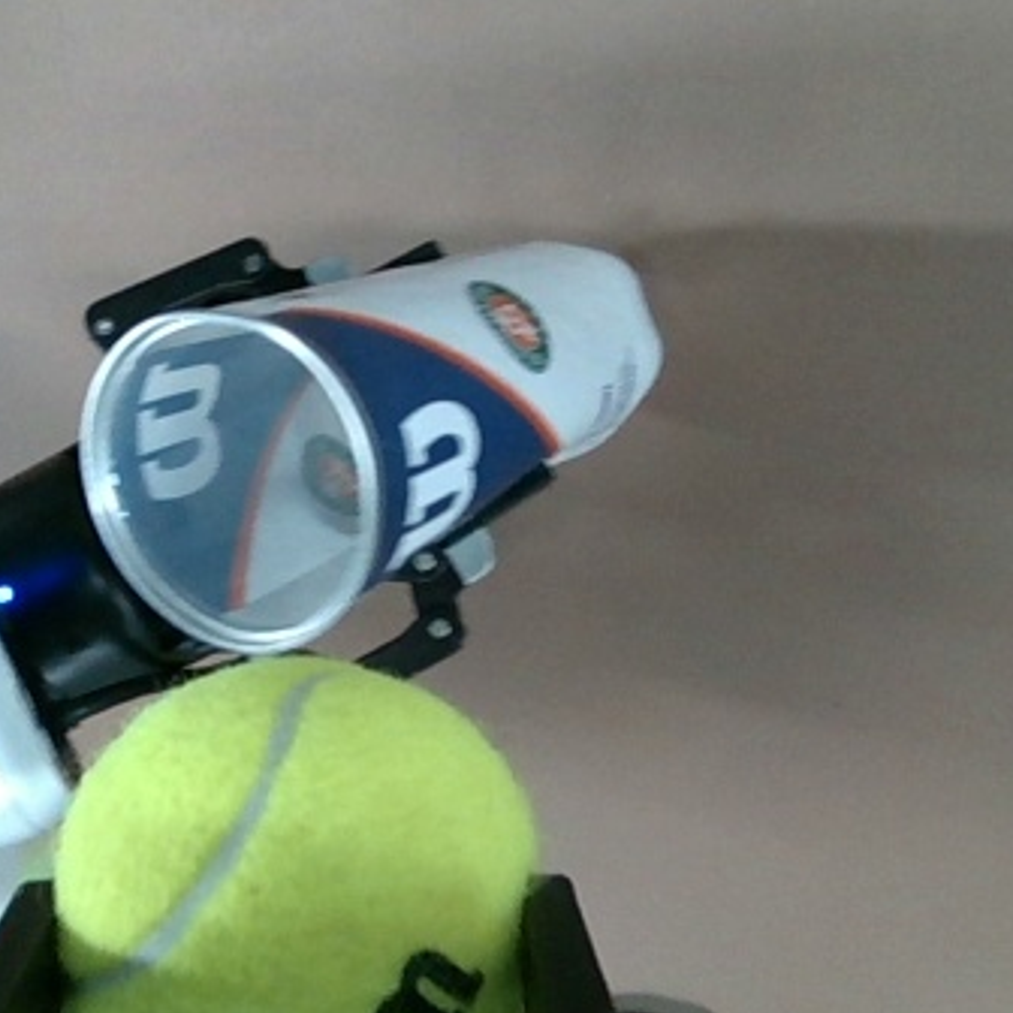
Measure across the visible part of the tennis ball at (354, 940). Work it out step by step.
Real size: about 5.4 cm
Edge pixels: (57, 913), (516, 956)
Size in the image = sqrt((516 - 57)^2 + (956 - 913)^2) = 461 px
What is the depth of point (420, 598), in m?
0.326
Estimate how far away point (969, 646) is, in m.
0.411
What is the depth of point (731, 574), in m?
0.451
